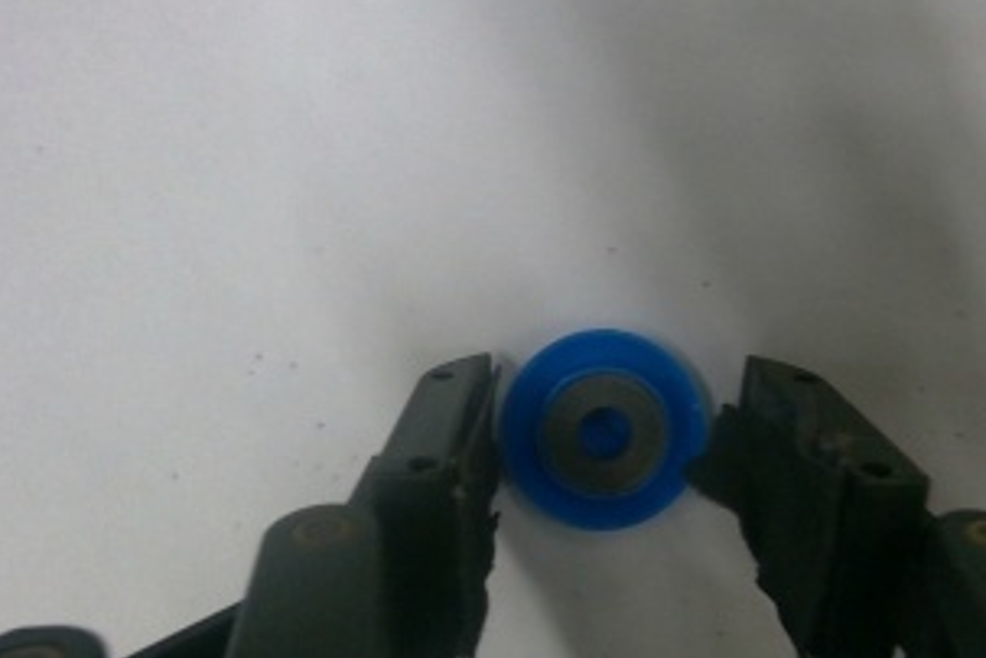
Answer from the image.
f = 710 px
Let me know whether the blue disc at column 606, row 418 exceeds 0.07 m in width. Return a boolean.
false
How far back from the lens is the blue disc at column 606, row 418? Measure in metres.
0.102 m
